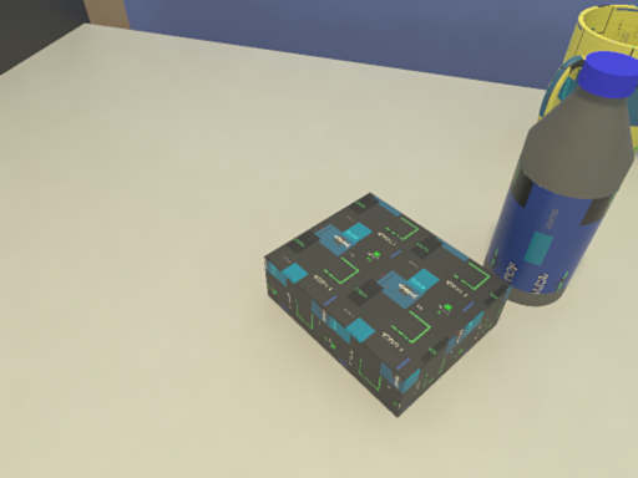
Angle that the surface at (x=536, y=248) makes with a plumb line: 0°
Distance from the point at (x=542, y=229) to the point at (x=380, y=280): 11.0 cm
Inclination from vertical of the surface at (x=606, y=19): 0°
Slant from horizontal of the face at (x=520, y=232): 90°
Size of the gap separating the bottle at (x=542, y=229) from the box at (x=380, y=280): 2.5 cm
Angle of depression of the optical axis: 45°
